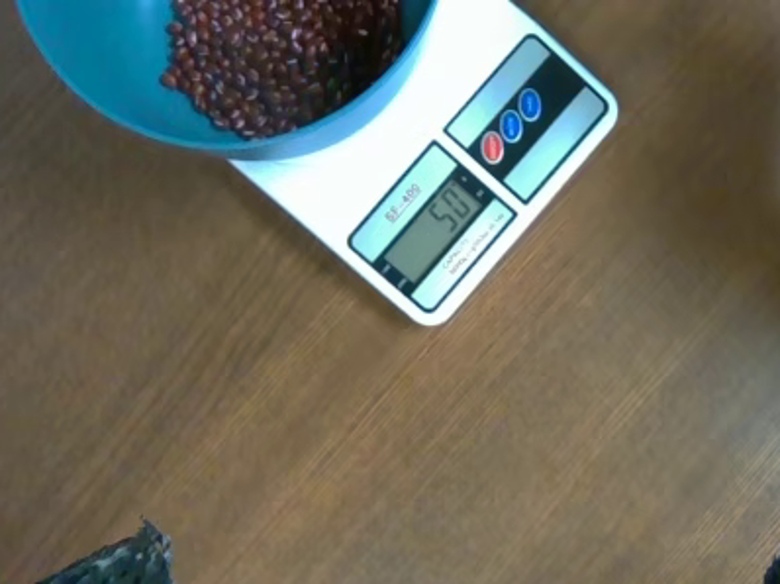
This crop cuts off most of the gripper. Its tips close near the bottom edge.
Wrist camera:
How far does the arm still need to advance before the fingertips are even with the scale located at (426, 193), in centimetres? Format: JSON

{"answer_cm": 25}

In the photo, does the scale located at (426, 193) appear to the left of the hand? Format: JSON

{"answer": true}

